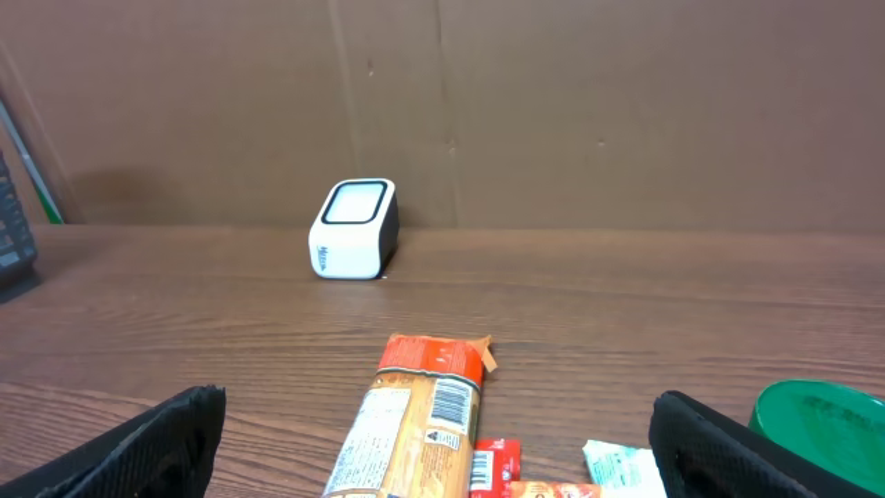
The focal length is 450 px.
Find the offset of the barcode at (x=450, y=414) from the fingertip point, expressed in the gripper frame. Give it in m.
0.007 m to the right, 0.154 m down, 0.154 m forward
Work out how the tool tip must move in its own frame to touch the red packet at (x=495, y=454). Give it in m.
0.036 m to the right, 0.173 m down, 0.138 m forward
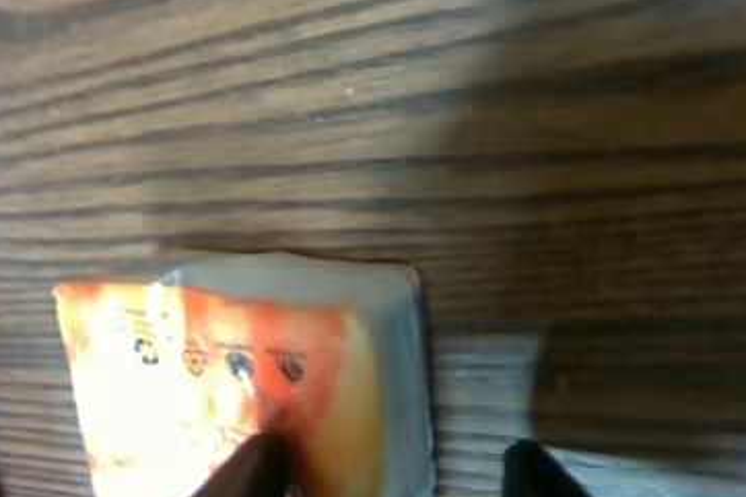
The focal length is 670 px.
Find the offset of the packet at (x=229, y=345) from the fingertip point, expressed in the gripper frame. Give it in m.
0.023 m to the left, 0.018 m up, 0.005 m forward
